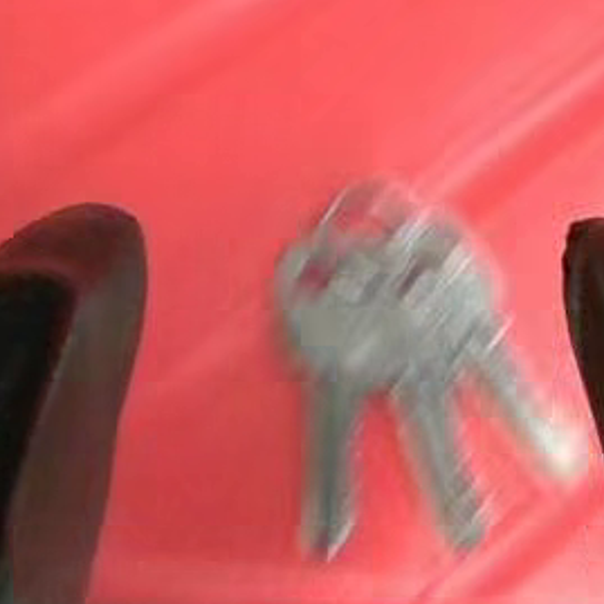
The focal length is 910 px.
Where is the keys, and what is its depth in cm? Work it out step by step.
Position in the image: (396, 337)
Edge pixels: (403, 193), (447, 543)
Apparent span = √((447 − 403)² + (543 − 193)²) = 353 px
Actual span ≈ 5.5 cm
Depth = focal length × actual span / apparent span = 910 × 5.5 / 353 = 14.2 cm
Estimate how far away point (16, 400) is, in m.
0.061
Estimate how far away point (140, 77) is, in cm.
16.0
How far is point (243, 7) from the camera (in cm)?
16.4
